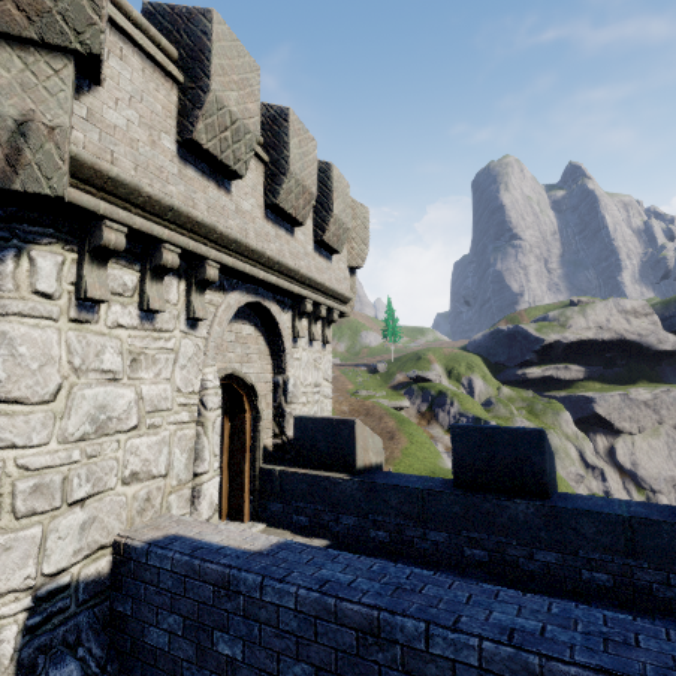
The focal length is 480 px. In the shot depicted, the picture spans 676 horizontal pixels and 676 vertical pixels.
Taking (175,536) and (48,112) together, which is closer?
(48,112)

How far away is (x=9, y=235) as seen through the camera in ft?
14.0

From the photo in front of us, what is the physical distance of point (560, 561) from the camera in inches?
278

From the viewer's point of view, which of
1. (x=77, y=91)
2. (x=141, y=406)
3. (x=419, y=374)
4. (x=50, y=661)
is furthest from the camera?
(x=419, y=374)

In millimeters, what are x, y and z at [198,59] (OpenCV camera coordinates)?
(-1814, -3610, 5749)

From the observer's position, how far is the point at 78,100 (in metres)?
4.27

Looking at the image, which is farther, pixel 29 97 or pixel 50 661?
pixel 50 661

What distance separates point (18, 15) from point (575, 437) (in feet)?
226

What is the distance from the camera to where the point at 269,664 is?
14.4ft

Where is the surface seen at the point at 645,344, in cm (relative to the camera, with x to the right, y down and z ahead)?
(4276, 53, 7222)

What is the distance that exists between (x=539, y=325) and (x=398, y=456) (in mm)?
42171

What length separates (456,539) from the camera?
7.68 metres

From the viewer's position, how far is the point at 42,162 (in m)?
3.92

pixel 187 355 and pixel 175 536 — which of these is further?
pixel 187 355

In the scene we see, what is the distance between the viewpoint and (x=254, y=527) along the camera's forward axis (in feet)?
29.5

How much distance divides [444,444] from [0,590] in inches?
2046

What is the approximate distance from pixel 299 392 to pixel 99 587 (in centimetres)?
614

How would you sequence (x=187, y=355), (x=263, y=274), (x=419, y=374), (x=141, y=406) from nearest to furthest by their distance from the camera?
1. (x=141, y=406)
2. (x=187, y=355)
3. (x=263, y=274)
4. (x=419, y=374)

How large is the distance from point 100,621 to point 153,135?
549cm

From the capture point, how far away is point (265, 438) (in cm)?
985

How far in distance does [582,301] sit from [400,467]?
5289 cm

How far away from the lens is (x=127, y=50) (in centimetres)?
491

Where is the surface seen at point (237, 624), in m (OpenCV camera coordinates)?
(-0.95, 2.60, 4.57)
